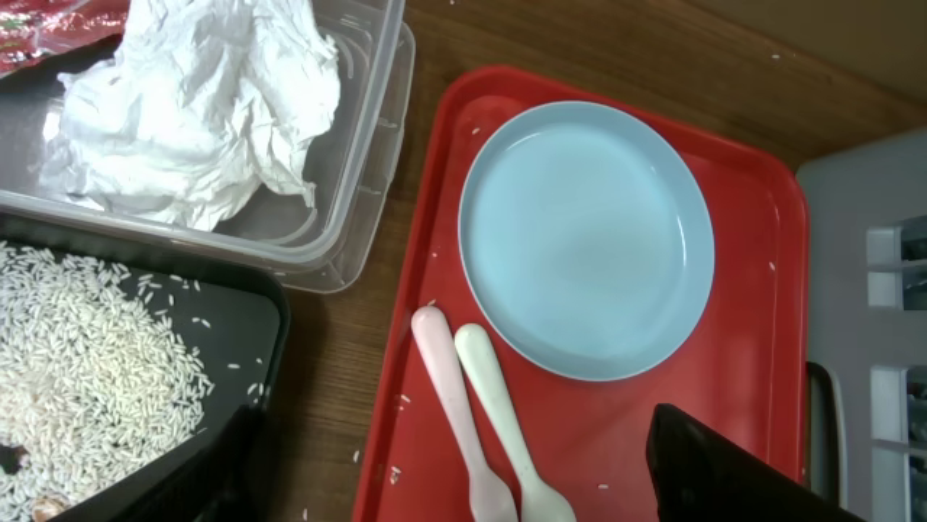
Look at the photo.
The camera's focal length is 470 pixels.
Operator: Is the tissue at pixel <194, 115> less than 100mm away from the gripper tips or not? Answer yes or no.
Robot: no
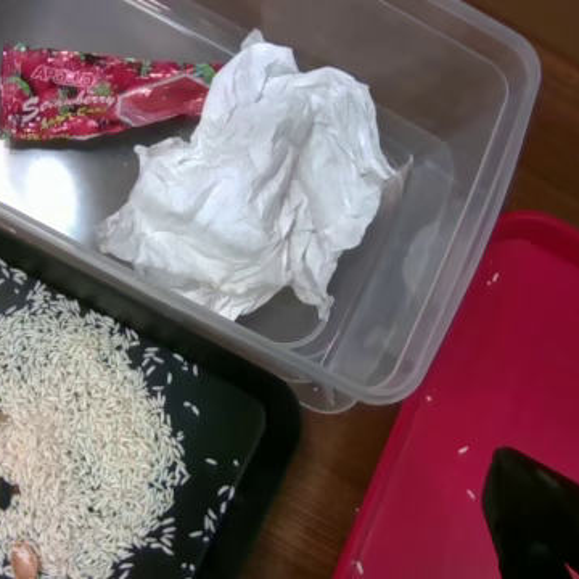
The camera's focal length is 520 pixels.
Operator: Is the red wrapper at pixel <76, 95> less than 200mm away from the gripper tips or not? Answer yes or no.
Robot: no
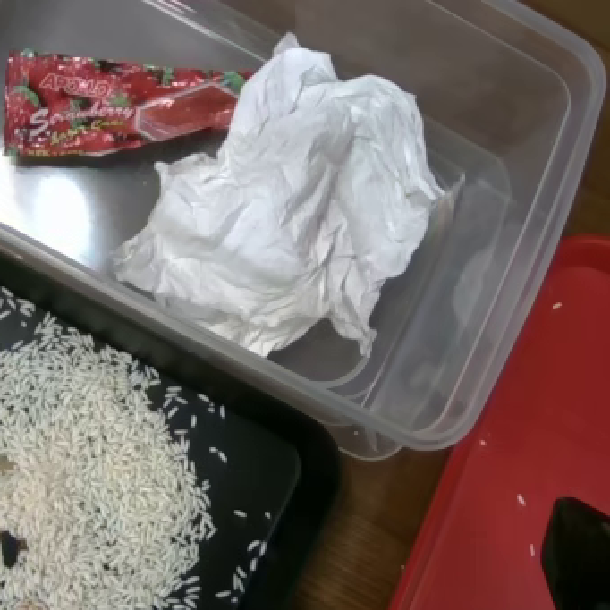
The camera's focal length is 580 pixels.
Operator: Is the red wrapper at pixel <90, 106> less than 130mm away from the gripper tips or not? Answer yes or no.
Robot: no
